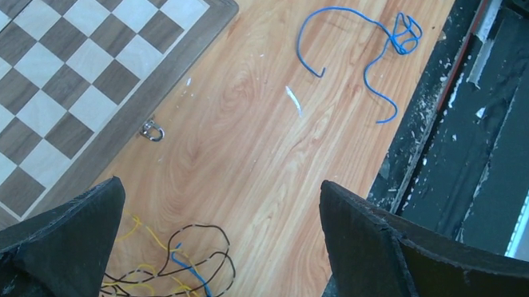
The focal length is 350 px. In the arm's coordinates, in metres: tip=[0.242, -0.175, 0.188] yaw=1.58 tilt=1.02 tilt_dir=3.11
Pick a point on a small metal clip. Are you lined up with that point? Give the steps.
Small metal clip: pixel (149, 127)
Going straight down, the gripper lands at: (206, 189)
Gap right in the picture ≈ -0.053 m
Gap up in the picture ≈ 0.057 m
Picture right, in the arm's axes = (cos(yaw), sin(yaw)) = (cos(1.58), sin(1.58)) = (-0.009, 1.000)
Picture up, in the arm's axes = (-sin(yaw), cos(yaw)) = (-1.000, -0.009)
Move = gap right × picture right + gap up × picture up = -0.053 × (-0.009, 1.000) + 0.057 × (-1.000, -0.009) = (-0.057, -0.054) m
New position = tip + move = (0.242, -0.175) + (-0.057, -0.054) = (0.185, -0.229) m
Distance to move = √((-0.057)² + (-0.054)²) = 0.079 m
Lined up (within 0.02 m)? 0.079 ≥ 0.02, so no
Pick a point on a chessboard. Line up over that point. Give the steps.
Chessboard: pixel (41, 44)
Going straight down, the gripper lands at: (206, 189)
Gap right in the picture ≈ -0.147 m
Gap up in the picture ≈ 0.123 m
Picture right, in the arm's axes = (cos(yaw), sin(yaw)) = (cos(1.58), sin(1.58)) = (-0.009, 1.000)
Picture up, in the arm's axes = (-sin(yaw), cos(yaw)) = (-1.000, -0.009)
Move = gap right × picture right + gap up × picture up = -0.147 × (-0.009, 1.000) + 0.123 × (-1.000, -0.009) = (-0.122, -0.148) m
New position = tip + move = (0.242, -0.175) + (-0.122, -0.148) = (0.120, -0.323) m
Distance to move = √((-0.122)² + (-0.148)²) = 0.192 m
Already lined up (within 0.02 m)? 0.192 ≥ 0.02, so no
